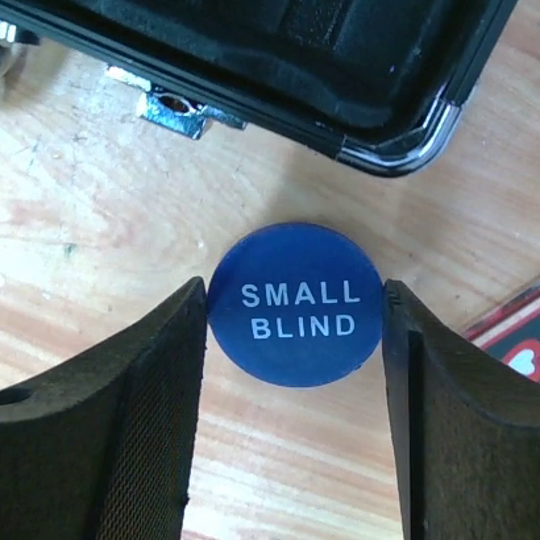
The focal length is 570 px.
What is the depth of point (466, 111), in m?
0.14
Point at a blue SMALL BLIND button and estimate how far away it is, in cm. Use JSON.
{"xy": [293, 295], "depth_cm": 14.5}
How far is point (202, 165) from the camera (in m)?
0.15
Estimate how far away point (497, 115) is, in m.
0.14
